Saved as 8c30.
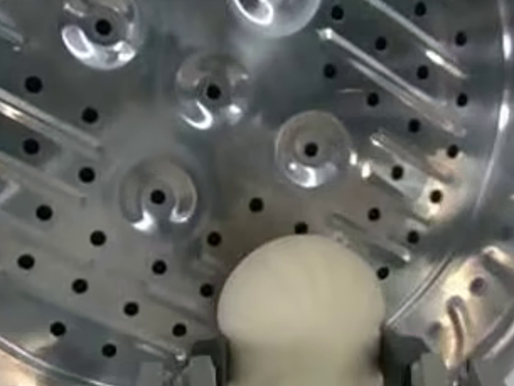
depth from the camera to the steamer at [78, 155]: 243 mm
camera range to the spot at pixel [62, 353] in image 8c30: 257 mm
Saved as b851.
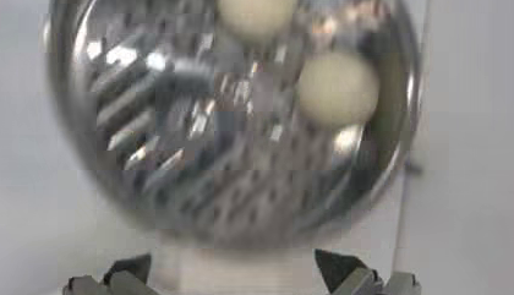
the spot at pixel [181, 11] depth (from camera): 378 mm
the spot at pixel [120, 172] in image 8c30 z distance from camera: 247 mm
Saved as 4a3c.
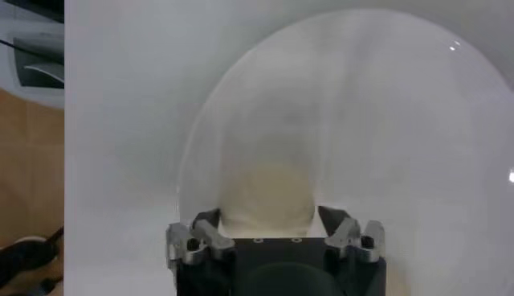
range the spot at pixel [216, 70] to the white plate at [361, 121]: 135 mm
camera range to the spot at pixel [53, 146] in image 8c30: 240 mm
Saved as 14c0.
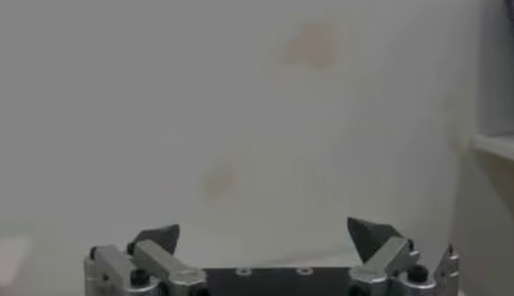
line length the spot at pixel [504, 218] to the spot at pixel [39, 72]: 758 mm
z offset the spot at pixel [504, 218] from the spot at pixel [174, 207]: 99 mm
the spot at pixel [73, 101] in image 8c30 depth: 238 mm
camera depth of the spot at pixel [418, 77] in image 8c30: 259 mm
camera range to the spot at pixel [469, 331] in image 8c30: 229 mm
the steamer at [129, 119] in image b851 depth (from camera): 347 mm
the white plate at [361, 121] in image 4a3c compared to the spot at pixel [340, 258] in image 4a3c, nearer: The spot at pixel [340, 258] in image 4a3c
